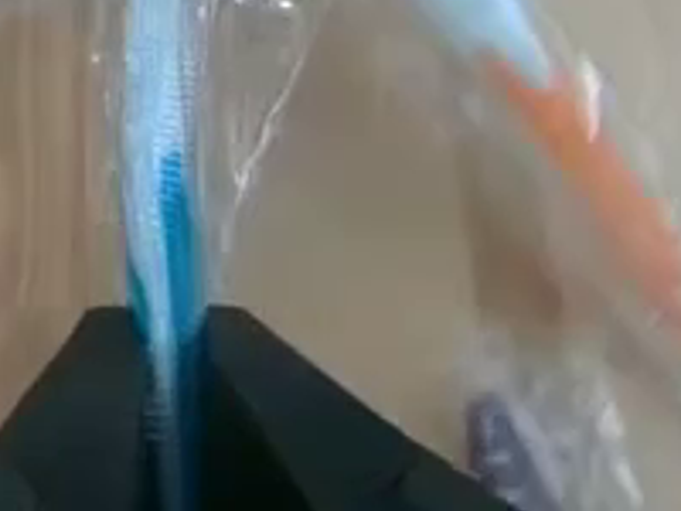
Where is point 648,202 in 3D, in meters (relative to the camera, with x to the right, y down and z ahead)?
(0.046, -0.009, 0.186)

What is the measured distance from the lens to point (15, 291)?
0.514ft

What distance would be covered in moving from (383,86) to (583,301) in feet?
0.154

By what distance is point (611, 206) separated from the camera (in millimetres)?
183

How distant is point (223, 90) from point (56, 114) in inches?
1.12

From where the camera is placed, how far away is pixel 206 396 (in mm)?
90

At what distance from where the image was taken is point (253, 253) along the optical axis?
0.568 feet

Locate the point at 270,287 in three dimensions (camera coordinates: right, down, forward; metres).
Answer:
(-0.011, 0.005, 0.172)

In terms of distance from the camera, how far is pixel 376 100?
7.51 inches

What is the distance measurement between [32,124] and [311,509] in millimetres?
112

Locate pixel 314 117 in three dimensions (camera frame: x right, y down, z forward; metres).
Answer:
(-0.005, -0.023, 0.185)

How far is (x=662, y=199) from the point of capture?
20.5 centimetres

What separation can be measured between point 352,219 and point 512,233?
2.7cm

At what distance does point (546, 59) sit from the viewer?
18.1 cm

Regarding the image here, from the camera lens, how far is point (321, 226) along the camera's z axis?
0.587 ft

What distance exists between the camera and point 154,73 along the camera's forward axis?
10.4 centimetres
